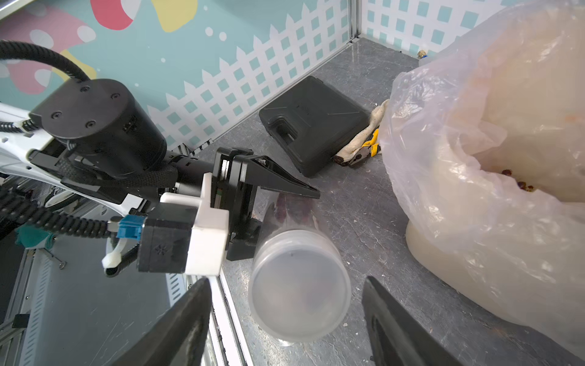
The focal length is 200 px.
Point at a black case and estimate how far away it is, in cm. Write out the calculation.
Pixel: (313, 120)
Edges: (281, 146), (343, 95)
Span in the image = √((343 - 281)² + (146 - 95)²) = 80 px
Actual span ≈ 19.1 cm
Distance from the camera = focal length · actual span / span in the image = 200 · 19.1 / 80 = 47.8 cm
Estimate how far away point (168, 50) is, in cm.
52.9
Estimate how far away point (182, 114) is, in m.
0.64
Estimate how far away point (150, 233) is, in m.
0.11
